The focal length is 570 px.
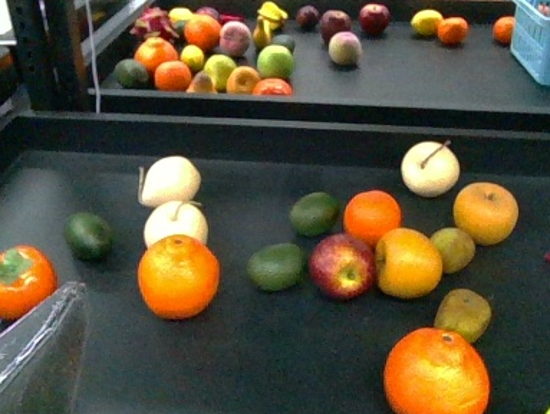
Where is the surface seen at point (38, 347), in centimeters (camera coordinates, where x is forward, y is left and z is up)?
(8.3, 3.4, -2.0)

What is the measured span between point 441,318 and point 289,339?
0.18m

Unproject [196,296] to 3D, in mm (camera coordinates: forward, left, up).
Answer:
(674, 92, -104)

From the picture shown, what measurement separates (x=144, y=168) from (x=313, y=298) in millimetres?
446

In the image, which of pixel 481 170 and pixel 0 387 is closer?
pixel 0 387

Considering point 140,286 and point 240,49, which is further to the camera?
point 240,49

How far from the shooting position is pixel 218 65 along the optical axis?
1.26 meters

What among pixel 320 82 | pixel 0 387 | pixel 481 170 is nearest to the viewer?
pixel 0 387

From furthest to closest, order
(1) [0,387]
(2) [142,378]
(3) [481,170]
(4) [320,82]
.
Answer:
1. (4) [320,82]
2. (3) [481,170]
3. (2) [142,378]
4. (1) [0,387]

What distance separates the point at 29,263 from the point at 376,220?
44.9 centimetres

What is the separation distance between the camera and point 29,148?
108.5cm

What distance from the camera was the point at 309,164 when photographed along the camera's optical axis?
102.4cm

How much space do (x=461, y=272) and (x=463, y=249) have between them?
0.03m

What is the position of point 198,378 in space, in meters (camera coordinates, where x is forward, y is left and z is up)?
(0.630, 0.083, -0.186)

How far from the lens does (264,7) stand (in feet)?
5.34

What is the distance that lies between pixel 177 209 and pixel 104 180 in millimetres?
264

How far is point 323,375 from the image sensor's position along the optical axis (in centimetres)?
63.0

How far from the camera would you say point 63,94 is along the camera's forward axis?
106.3 cm

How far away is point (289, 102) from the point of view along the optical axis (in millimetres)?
1065

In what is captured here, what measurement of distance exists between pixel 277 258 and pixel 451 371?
0.878 feet

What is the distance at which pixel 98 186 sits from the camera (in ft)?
3.21

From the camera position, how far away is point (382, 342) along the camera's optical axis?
26.23 inches

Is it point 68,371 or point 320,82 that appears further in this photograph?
point 320,82
